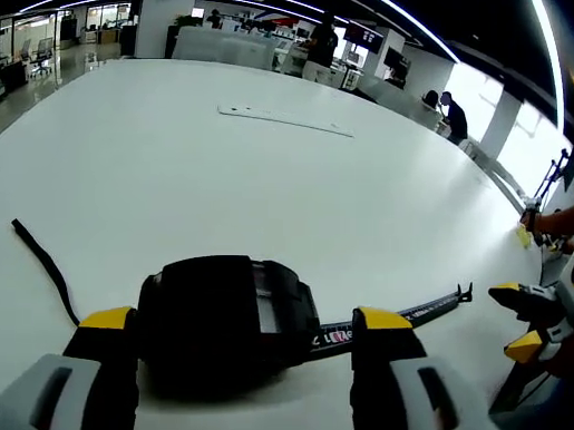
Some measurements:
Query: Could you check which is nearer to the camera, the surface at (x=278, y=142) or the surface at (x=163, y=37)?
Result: surface at (x=278, y=142)
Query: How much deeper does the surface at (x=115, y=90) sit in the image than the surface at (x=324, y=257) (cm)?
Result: 15
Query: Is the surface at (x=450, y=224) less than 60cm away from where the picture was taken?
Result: yes
